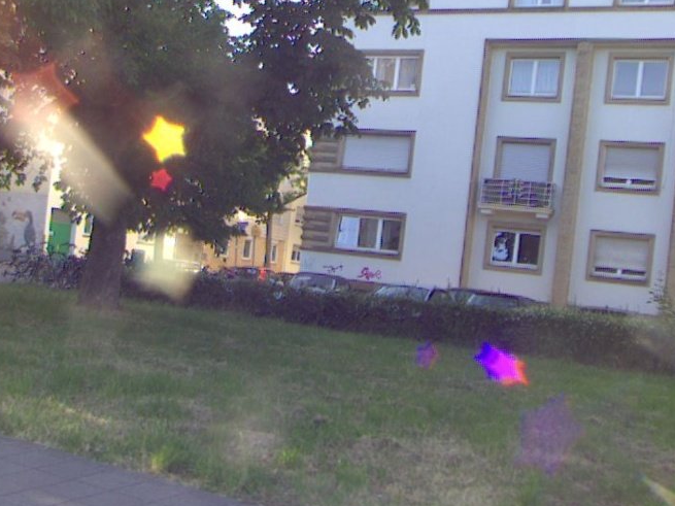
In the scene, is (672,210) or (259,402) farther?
(672,210)

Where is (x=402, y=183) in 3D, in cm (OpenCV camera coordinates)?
(250, -260, 4014)

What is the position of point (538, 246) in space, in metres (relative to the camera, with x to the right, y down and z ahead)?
(8.43, -0.22, 43.45)

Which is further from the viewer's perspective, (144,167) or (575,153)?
(575,153)

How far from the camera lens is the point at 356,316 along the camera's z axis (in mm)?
23247

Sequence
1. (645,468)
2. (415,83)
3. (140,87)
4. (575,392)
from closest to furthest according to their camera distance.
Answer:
(645,468) → (575,392) → (140,87) → (415,83)

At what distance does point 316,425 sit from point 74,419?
2021mm

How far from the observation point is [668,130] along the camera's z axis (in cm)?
3648

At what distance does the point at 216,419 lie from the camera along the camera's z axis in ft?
27.1

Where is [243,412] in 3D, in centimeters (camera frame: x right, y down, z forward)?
(-81, 131, 862)

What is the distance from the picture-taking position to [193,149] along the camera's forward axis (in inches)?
824

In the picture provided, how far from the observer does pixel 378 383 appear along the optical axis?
1325 centimetres

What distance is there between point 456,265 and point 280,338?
21394mm

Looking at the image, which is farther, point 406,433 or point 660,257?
point 660,257

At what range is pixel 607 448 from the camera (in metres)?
8.98

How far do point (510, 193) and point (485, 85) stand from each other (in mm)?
4172

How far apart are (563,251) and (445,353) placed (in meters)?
19.0

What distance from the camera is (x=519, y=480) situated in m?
7.26

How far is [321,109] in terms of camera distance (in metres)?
18.0

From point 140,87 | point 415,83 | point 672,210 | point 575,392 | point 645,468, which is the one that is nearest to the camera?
point 645,468

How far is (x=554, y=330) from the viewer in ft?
69.5

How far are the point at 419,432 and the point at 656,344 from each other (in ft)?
41.7

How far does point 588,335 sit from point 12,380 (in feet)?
47.0
